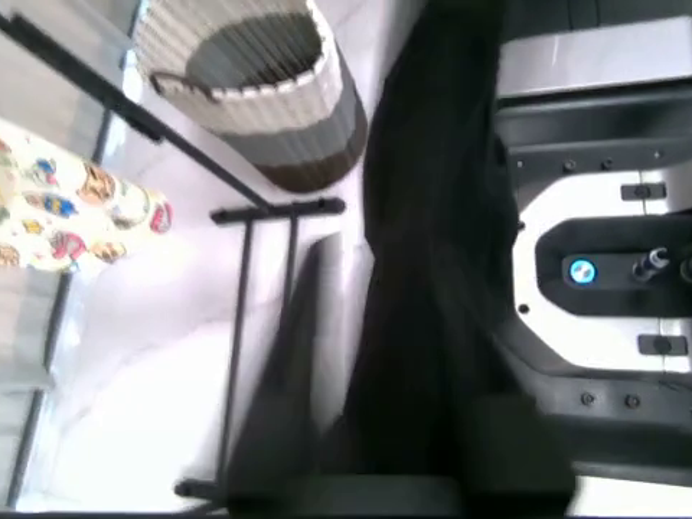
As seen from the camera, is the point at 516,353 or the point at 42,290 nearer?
the point at 516,353

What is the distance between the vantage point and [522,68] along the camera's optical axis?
36.7 centimetres

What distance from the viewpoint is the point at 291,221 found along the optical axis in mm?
1235

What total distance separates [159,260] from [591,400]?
4.168ft

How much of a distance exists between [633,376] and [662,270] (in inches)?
3.04

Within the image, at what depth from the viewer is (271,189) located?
1275mm

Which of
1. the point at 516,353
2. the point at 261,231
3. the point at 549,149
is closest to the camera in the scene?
the point at 516,353

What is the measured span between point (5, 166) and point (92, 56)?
1280mm

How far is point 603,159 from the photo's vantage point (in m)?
0.363

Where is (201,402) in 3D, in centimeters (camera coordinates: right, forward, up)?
(-36.6, 116.4, -36.3)

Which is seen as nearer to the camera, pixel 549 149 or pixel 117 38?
pixel 549 149

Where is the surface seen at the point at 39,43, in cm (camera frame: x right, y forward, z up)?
(-44.4, 65.5, 31.3)

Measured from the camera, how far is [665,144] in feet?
1.181

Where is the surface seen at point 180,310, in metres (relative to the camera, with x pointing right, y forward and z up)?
(-0.456, 1.275, -0.142)

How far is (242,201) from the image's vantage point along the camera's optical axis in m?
1.308

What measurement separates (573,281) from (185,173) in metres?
1.297

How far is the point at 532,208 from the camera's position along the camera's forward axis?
35.0 cm

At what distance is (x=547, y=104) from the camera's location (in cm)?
36.4

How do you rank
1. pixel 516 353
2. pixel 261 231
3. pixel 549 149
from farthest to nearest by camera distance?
pixel 261 231 → pixel 549 149 → pixel 516 353

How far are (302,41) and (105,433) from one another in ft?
3.753

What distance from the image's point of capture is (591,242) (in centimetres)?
34.7

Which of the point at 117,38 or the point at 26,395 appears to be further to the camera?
the point at 117,38

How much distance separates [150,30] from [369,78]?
564mm
